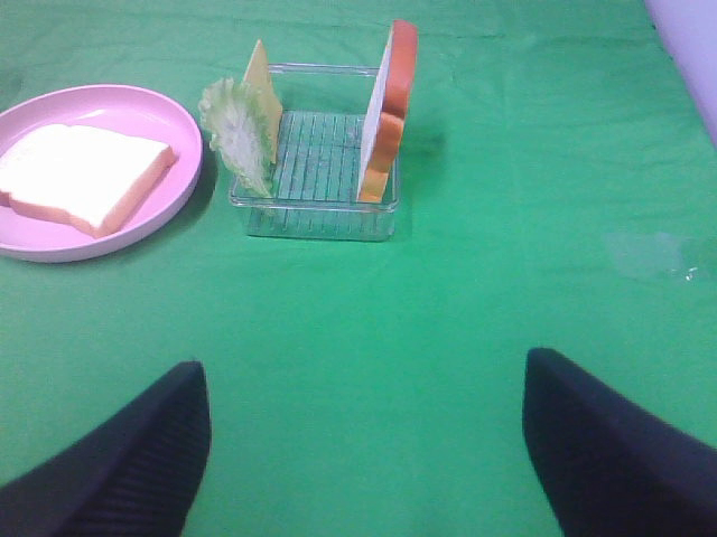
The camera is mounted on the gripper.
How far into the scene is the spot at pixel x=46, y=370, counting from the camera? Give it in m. That's 0.385 meters.
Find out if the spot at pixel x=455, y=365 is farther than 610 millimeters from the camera Nope.
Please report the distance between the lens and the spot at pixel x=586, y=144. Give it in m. 0.554 meters, roughly.
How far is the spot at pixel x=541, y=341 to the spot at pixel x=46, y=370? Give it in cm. Somewhere around 34.7 centimeters.
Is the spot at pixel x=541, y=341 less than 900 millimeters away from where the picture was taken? Yep.
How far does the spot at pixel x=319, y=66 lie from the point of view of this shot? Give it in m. Depth: 0.553 meters.
